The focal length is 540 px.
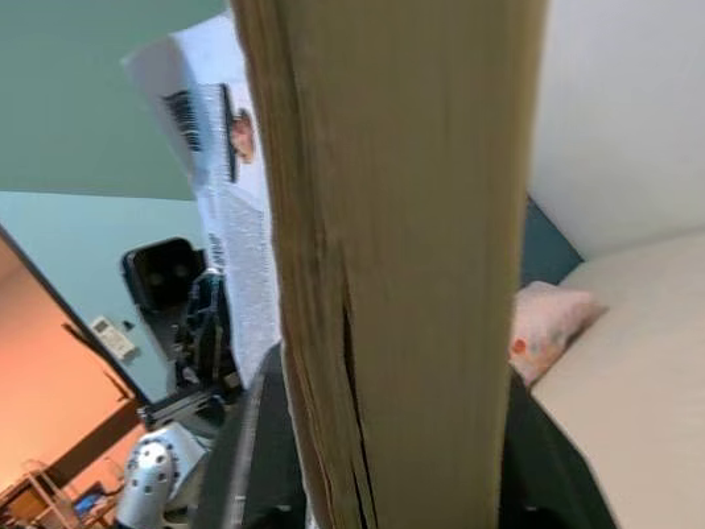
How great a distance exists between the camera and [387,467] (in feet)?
0.201

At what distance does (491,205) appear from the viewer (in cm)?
6.2

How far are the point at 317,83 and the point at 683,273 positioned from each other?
39.22 inches

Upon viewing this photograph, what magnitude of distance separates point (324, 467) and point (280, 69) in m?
0.045

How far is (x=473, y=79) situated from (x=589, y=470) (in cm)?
5.1

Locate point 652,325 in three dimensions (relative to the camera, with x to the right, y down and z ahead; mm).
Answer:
(465, 94, 847)

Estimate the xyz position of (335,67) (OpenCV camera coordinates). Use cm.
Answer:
(-0.2, -2.1, 5.7)

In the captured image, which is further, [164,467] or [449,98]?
[164,467]

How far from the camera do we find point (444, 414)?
0.060 m

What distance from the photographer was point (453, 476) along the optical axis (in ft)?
0.203

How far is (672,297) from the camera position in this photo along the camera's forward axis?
86.6 centimetres

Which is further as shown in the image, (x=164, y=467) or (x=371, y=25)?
(x=164, y=467)

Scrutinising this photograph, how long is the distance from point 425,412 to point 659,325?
91.1 centimetres

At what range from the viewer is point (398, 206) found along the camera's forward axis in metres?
0.061

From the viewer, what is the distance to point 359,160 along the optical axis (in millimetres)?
59

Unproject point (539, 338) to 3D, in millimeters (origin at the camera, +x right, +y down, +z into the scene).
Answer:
(320, 127, 934)

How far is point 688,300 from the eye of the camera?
843 millimetres

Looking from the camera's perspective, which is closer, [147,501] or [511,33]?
[511,33]

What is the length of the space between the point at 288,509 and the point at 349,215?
34 millimetres

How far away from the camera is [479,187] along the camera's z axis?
0.061m
